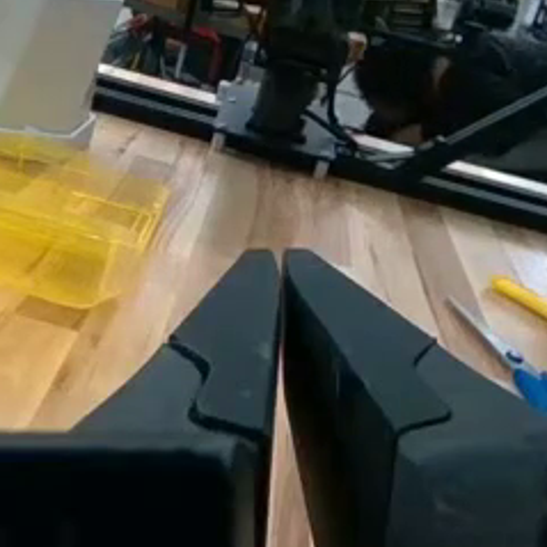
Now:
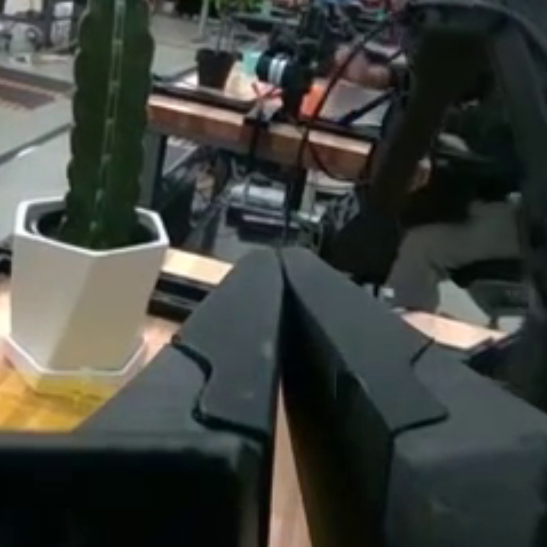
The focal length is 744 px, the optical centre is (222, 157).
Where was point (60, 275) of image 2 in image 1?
[6, 18]
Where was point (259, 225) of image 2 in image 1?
hidden
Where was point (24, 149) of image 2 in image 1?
out of view
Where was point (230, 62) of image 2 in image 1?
out of view
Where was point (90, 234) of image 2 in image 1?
out of view
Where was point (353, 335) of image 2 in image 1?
on the gripper
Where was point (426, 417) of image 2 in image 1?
on the gripper
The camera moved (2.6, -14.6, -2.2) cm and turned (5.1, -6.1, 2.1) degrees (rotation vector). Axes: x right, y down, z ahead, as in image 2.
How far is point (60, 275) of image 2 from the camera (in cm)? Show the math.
In image 1: (6, 18)
Lens distortion: small
Corrected for the turn = (6, 18) rotated by (-5.1, 6.1, -2.1) degrees = (88, 94)
Parallax in y = 94 − 275 = -181 px
Pixels from centre = 94 − 157 = -63 px
Depth = (focal length × move down − pixels from centre × move ahead) / parallax = (744 × (-14.6) − (-63) × (-2.2)) / (-181) = (-10862.4 − 138.6) / (-181) = -11001 / (-181) = 60.8 cm
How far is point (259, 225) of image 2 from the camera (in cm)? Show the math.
In image 1: hidden, so can't triangulate
Estimated depth ≈ 290.5 cm
